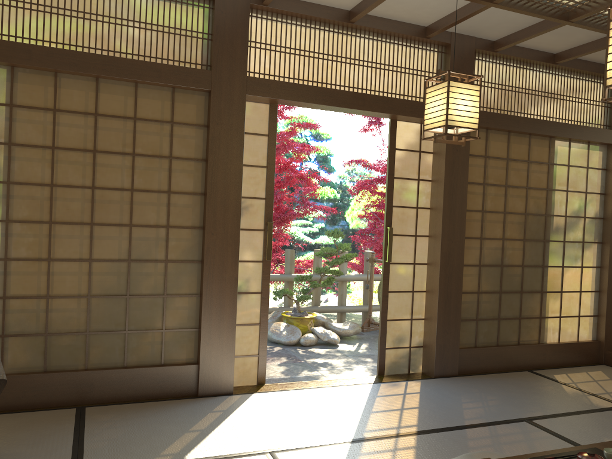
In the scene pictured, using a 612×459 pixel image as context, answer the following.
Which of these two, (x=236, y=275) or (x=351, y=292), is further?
(x=351, y=292)

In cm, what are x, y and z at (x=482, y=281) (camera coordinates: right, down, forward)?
(163, 48, 489)

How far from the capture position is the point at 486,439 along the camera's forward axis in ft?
10.9

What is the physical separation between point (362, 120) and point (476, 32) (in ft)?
21.6

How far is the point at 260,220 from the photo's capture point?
13.7 ft

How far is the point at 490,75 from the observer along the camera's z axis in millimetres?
4841

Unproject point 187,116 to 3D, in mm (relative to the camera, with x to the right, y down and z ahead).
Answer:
(-857, -822, 3848)

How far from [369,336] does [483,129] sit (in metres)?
3.00

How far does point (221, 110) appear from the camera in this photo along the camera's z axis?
384cm

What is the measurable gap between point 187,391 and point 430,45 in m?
3.46

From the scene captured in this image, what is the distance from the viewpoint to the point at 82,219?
142 inches

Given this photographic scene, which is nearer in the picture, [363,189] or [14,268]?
[14,268]

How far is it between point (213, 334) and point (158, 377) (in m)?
0.48

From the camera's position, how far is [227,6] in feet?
12.6

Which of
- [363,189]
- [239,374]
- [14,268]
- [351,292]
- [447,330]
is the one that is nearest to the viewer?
[14,268]

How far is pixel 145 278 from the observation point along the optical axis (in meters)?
3.78

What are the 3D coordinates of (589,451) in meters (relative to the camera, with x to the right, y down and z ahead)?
(1.16, 0.91, 2.16)

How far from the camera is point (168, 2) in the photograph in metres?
3.77

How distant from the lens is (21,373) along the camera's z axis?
11.5ft

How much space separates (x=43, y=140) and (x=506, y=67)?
395 centimetres

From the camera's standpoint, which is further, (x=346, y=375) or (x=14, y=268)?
(x=346, y=375)

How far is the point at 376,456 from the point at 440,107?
1.98 m

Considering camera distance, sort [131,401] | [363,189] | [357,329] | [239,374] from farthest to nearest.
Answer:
[363,189] > [357,329] > [239,374] > [131,401]
